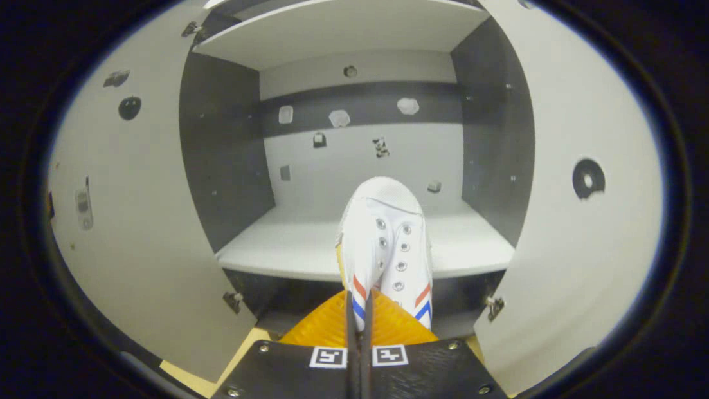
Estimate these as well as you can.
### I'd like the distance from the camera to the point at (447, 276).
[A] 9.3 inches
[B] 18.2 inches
[A]

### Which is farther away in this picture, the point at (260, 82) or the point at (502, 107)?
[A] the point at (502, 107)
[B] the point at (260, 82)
[B]

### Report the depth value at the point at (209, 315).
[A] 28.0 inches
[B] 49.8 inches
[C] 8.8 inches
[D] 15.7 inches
[C]

